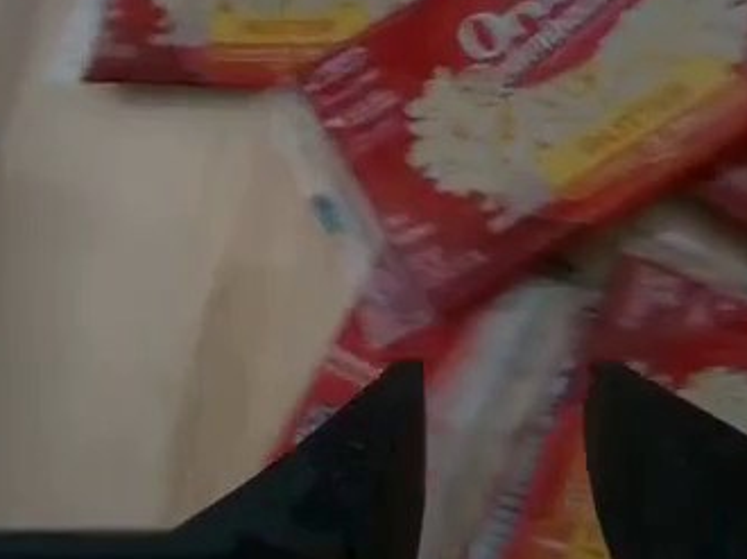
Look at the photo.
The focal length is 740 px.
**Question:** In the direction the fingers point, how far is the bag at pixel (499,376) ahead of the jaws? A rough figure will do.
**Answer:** roughly 10 centimeters

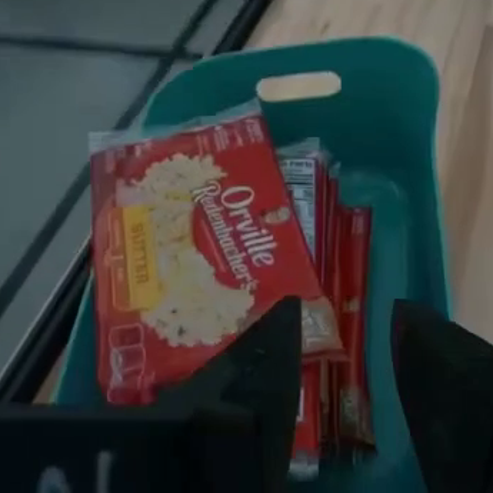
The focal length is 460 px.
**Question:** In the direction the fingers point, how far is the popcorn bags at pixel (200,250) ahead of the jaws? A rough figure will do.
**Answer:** roughly 11 centimeters

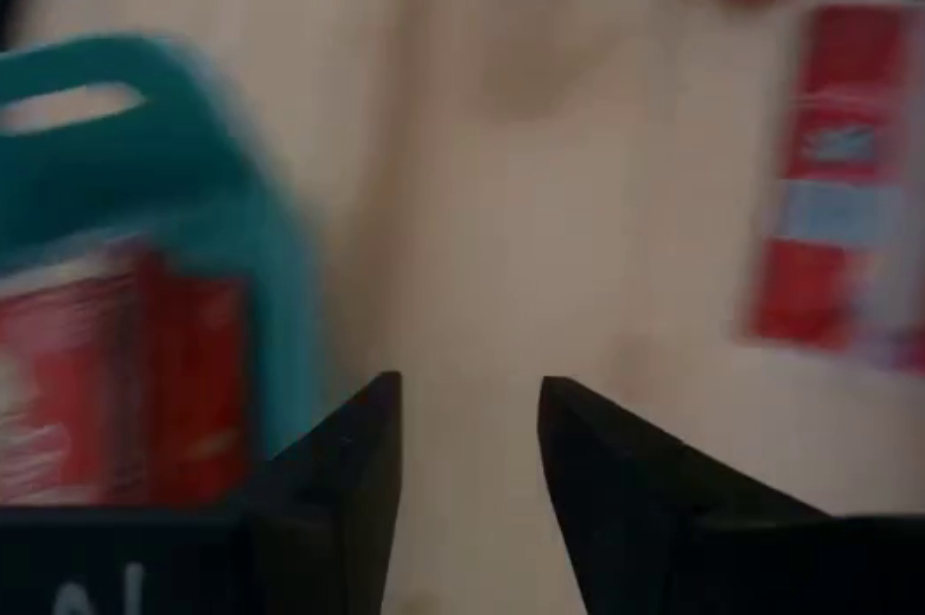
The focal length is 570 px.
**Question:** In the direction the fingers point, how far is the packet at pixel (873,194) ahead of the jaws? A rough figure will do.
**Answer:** roughly 17 centimeters

